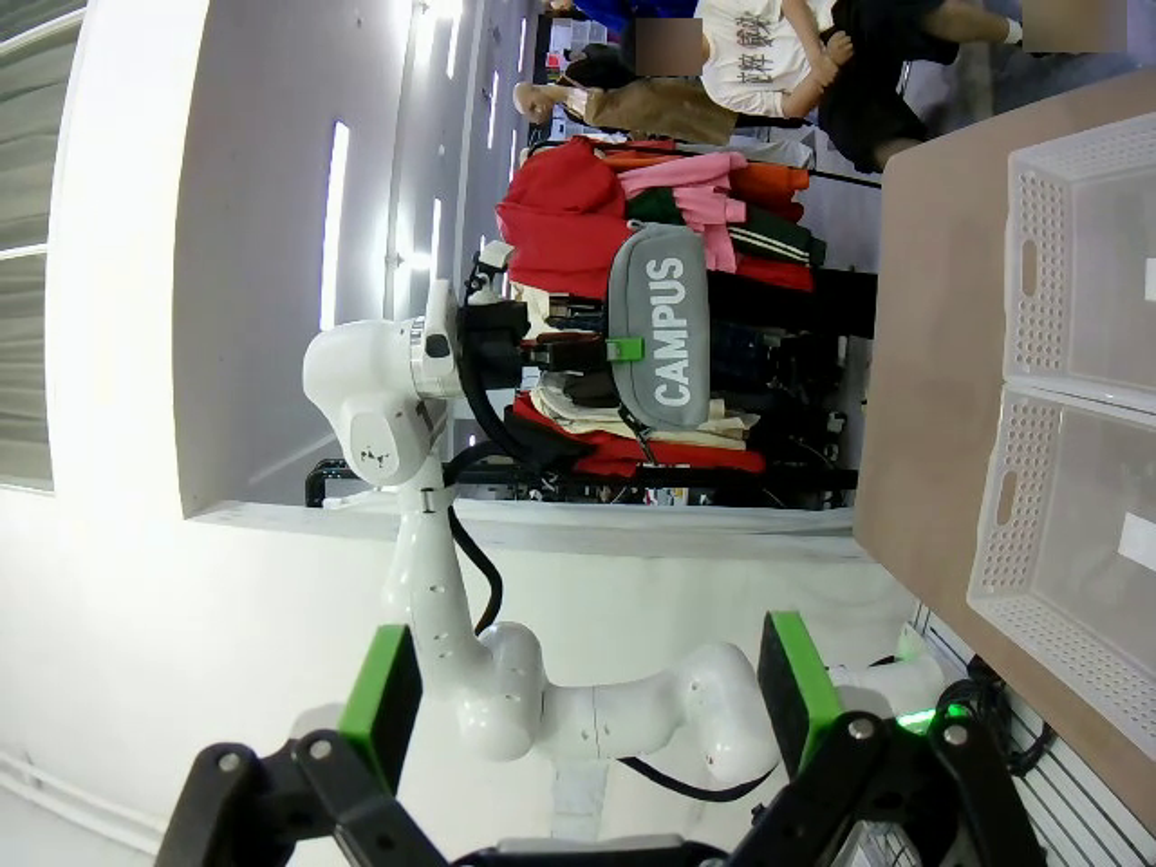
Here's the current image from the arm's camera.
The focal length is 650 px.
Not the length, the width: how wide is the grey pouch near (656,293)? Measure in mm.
About 101 mm
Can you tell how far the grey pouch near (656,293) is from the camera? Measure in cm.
About 63.2 cm
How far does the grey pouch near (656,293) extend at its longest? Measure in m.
About 0.204 m
